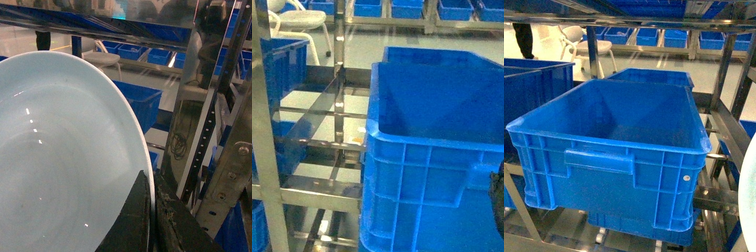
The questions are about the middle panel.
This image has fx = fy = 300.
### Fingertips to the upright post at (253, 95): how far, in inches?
13.5 in

